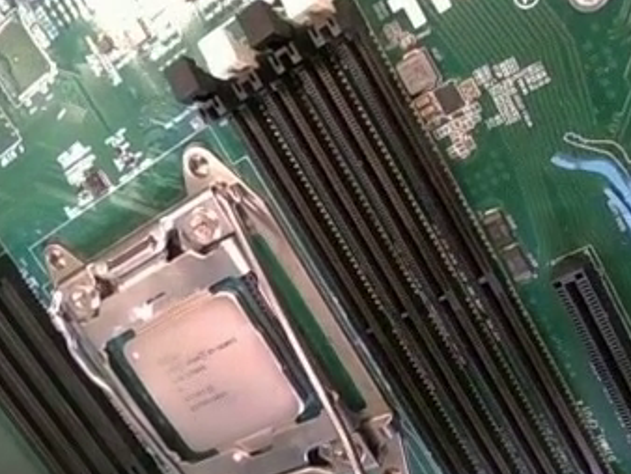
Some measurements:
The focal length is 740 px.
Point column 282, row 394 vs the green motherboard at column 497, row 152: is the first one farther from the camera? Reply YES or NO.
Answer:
YES.
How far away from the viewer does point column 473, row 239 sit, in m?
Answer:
0.160 m.
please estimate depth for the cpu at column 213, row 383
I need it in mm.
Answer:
195 mm.
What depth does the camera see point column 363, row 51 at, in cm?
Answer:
15.6 cm.
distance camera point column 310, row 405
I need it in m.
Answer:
0.188 m.
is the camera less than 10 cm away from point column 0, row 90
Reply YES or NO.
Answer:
NO.
